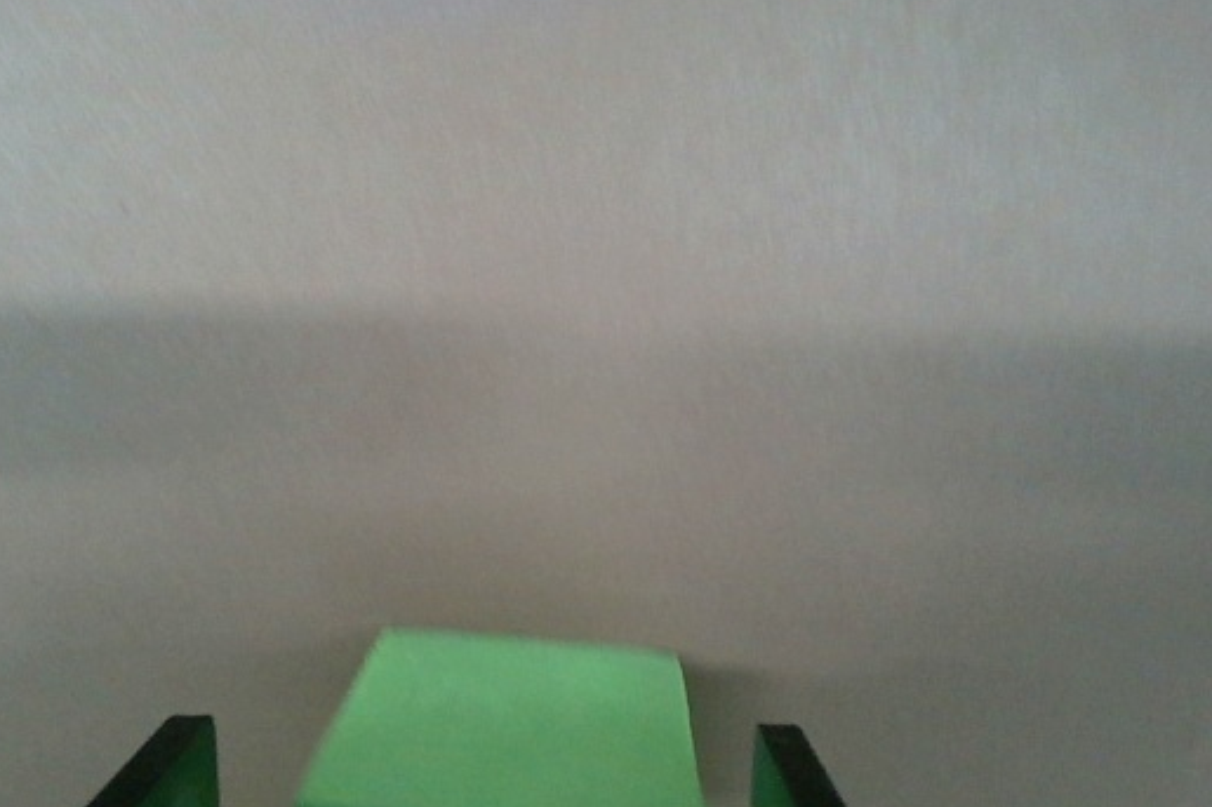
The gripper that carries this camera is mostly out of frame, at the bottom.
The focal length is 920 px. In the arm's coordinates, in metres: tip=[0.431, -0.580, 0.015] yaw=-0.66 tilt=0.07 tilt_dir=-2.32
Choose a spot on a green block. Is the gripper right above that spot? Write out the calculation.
Green block: pixel (495, 805)
Going straight down, the gripper lands at: (486, 769)
Gap right in the picture ≈ 0.003 m
Gap up in the picture ≈ 0.014 m, after correcting for the viewing angle (in raw pixels, the point is below the landing spot)
Picture right, in the arm's axes = (cos(yaw), sin(yaw)) = (cos(-0.66), sin(-0.66)) = (0.790, -0.613)
Picture up, in the arm's axes = (-sin(yaw), cos(yaw)) = (0.613, 0.790)
Move = gap right × picture right + gap up × picture up = 0.003 × (0.790, -0.613) + 0.014 × (0.613, 0.790) = (0.011, 0.009) m
New position = tip + move = (0.431, -0.580) + (0.011, 0.009) = (0.442, -0.571) m
Length of the move = √(0.011² + 0.009²) = 0.014 m
Lined up (within 0.02 m)? 0.014 < 0.02, so yes
